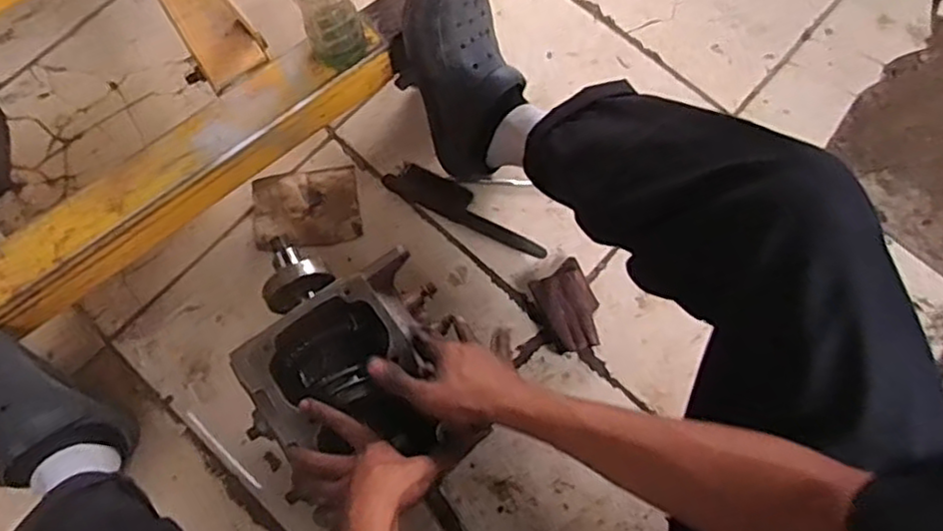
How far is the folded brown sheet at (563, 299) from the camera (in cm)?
86.7
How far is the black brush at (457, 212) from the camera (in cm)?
90.1
